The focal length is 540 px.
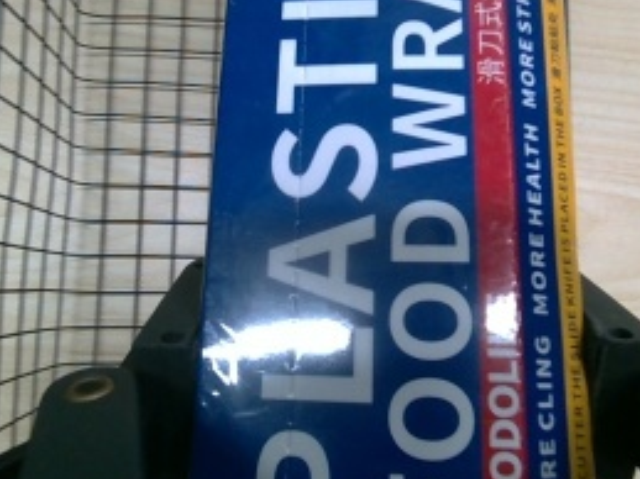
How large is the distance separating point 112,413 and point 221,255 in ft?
0.082

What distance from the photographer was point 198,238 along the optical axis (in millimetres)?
204

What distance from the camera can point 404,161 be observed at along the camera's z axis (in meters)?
0.077

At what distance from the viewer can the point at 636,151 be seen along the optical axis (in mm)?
223

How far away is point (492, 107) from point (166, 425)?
0.066m

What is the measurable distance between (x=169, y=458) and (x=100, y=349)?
0.134 meters

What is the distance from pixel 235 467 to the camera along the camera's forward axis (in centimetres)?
7.0

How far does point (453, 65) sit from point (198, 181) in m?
0.142

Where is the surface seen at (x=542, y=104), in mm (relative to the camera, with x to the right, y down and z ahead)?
(33, -20, 79)

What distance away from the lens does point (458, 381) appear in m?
0.070

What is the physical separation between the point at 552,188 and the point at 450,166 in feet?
0.048

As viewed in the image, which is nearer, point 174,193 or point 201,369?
point 201,369

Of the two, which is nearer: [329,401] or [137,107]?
[329,401]

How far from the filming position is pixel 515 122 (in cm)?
7.8

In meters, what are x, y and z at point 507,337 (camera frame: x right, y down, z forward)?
(0.025, 0.013, 0.071)

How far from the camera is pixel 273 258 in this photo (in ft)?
0.247

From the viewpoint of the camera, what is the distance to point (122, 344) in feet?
0.651

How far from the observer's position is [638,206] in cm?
22.1

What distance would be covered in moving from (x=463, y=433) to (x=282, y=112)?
0.051 m

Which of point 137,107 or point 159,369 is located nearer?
point 159,369

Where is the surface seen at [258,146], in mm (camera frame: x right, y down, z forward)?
(-9, -14, 79)
